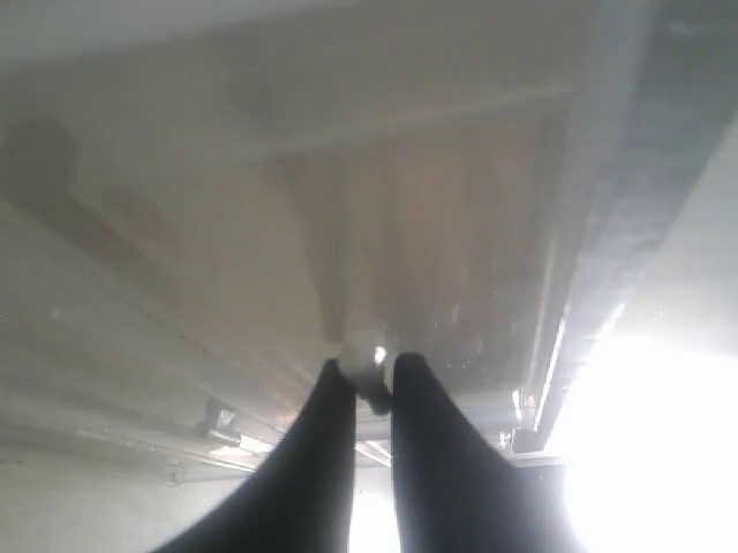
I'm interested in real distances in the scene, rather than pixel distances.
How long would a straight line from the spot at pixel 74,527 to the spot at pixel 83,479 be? About 2.2 cm
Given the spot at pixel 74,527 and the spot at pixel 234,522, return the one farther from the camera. The spot at pixel 74,527
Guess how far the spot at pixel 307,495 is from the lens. About 7.0 cm
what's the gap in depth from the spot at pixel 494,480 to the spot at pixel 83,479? About 22.9 cm
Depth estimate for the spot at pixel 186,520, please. About 38.6 cm
